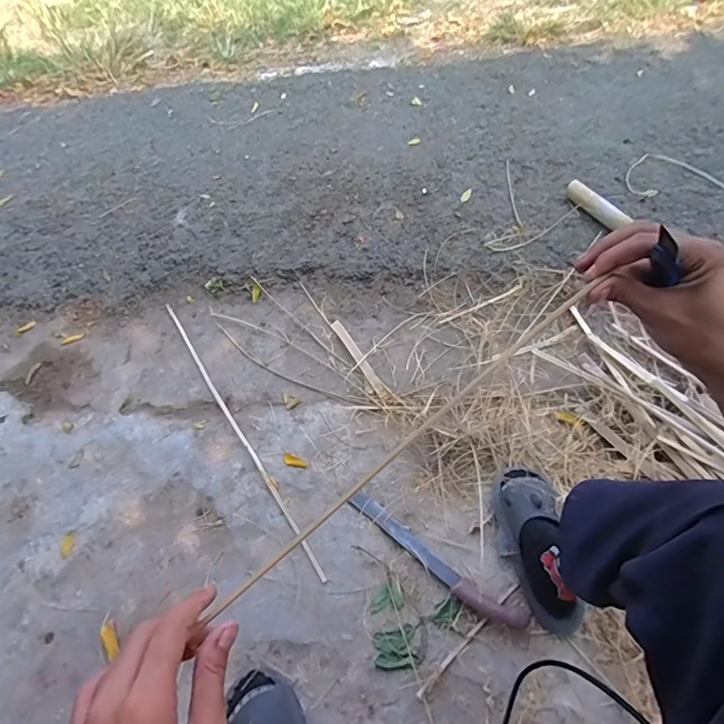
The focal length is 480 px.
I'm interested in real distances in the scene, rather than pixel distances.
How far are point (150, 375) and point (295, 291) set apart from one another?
17.47 inches

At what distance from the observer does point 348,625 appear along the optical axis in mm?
874

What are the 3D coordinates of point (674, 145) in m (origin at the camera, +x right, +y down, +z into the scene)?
(0.970, -0.673, 1.499)

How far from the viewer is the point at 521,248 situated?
1321 millimetres

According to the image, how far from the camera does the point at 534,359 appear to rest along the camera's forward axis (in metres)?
1.18

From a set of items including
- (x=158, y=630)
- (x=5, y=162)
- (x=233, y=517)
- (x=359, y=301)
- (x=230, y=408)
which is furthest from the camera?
(x=5, y=162)

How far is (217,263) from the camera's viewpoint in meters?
1.40

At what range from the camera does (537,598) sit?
2.837ft

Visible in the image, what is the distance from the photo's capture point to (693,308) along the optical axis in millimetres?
370

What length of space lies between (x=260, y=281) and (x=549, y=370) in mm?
806

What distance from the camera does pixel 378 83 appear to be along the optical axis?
6.275 feet

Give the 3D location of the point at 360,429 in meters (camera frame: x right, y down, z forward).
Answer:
(-0.004, 0.157, 1.114)

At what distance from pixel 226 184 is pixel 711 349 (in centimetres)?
150.6

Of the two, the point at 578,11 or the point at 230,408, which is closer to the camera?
the point at 230,408

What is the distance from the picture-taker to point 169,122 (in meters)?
1.85

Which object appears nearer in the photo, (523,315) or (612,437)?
(612,437)

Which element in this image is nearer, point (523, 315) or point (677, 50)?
point (523, 315)

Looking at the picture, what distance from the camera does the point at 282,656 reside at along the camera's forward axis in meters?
0.87

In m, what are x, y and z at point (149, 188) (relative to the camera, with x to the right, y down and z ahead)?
(-0.694, -0.565, 1.575)

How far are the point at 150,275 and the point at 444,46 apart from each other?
1.75m

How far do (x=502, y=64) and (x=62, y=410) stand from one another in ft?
6.42

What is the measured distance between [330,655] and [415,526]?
0.27 metres

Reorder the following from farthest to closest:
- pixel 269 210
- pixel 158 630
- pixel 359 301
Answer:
pixel 269 210, pixel 359 301, pixel 158 630
